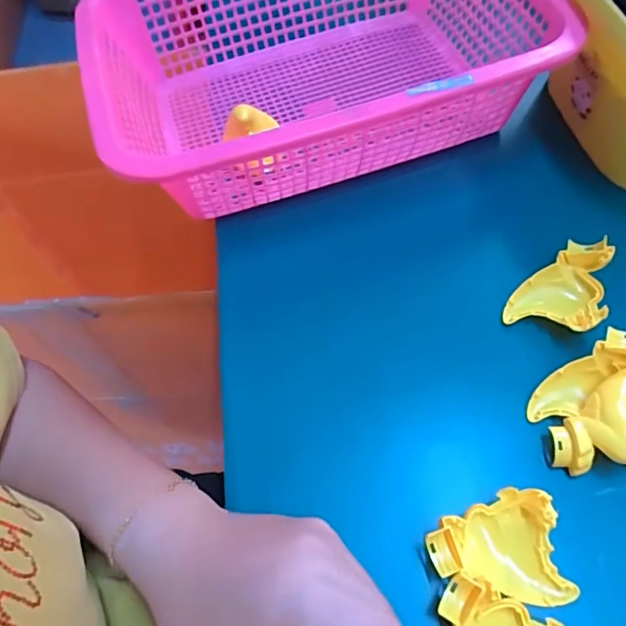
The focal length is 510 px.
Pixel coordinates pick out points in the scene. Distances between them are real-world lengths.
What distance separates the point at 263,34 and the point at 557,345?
40.5 centimetres

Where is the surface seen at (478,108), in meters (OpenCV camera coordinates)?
(0.122, -0.151, 0.378)

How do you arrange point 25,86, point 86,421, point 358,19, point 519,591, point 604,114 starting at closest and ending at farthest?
point 519,591, point 86,421, point 604,114, point 358,19, point 25,86

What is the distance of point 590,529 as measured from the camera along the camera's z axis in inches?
10.96

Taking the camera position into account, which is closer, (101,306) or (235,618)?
(235,618)

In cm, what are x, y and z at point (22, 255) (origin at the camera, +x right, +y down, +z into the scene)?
(-54.8, -10.8, 97.8)

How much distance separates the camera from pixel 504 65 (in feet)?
1.11

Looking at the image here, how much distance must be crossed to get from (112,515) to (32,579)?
0.192ft

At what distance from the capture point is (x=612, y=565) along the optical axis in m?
0.27

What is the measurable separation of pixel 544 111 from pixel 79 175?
661mm

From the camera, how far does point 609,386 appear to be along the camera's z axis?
0.29m

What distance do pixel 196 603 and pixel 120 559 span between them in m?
0.06

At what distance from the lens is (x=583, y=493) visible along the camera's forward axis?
286mm

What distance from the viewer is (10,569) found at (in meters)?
0.20

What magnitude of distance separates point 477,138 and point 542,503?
29.7 cm

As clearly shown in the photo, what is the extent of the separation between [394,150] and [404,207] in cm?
4.5

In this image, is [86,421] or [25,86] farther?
[25,86]

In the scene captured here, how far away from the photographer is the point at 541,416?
1.000ft

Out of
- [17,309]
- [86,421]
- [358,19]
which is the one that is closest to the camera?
[86,421]

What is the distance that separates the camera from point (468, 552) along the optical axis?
26.7cm

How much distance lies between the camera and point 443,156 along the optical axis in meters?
0.42

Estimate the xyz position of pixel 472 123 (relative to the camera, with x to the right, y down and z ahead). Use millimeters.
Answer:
(123, -146, 395)

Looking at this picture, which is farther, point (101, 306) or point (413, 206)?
point (101, 306)
